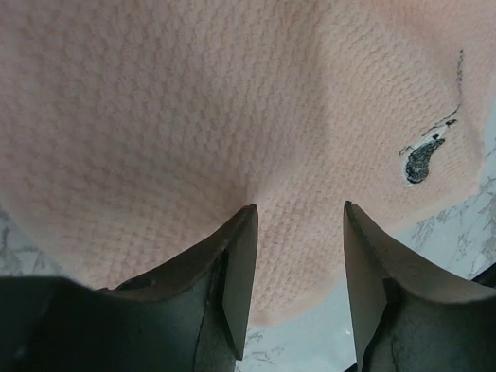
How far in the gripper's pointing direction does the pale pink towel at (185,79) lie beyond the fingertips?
1.9 centimetres or so.
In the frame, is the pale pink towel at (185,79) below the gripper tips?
No.
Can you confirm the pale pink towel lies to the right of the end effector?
No.
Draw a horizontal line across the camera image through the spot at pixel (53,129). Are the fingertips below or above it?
The fingertips appear below the spot at pixel (53,129) in the camera image.
